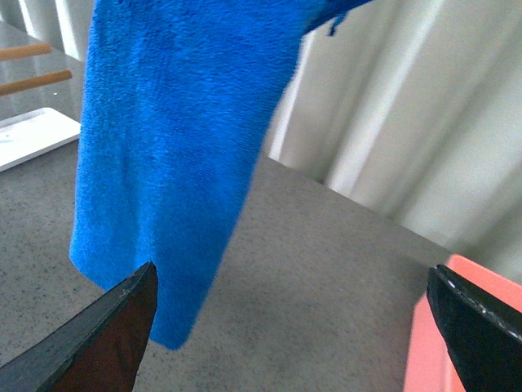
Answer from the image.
how far ahead of the gripper tips is the towel located at (179, 138) along its axis
Report lengths in centimetres. Answer in a sentence. (Use "n/a" if it's out of view.) I'd say 6.6 cm.
